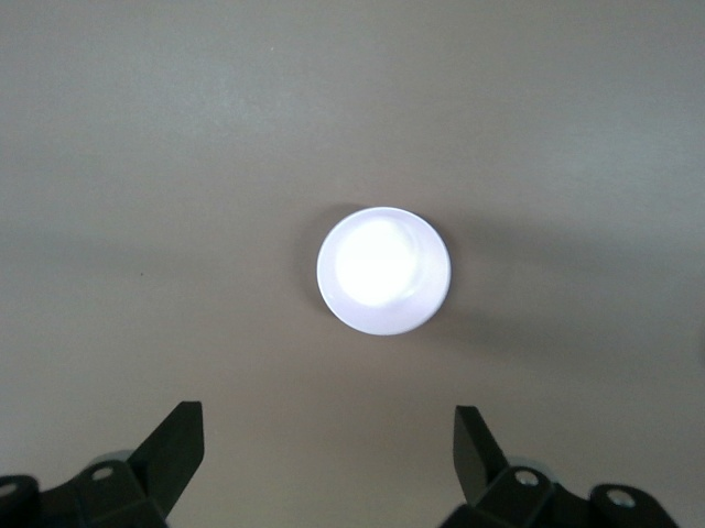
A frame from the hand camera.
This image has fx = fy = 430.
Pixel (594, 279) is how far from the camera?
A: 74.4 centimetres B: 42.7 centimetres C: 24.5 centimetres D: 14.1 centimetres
B: 42.7 centimetres
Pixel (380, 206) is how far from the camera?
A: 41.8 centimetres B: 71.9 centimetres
A: 41.8 centimetres
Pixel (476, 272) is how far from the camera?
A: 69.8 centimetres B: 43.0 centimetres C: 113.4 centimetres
B: 43.0 centimetres
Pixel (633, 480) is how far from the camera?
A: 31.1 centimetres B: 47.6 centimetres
B: 47.6 centimetres
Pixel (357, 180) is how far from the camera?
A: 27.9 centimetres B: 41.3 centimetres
B: 41.3 centimetres
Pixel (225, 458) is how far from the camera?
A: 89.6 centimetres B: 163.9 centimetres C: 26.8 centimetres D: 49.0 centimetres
D: 49.0 centimetres
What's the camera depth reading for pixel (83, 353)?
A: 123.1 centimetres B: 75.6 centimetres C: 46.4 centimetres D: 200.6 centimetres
C: 46.4 centimetres
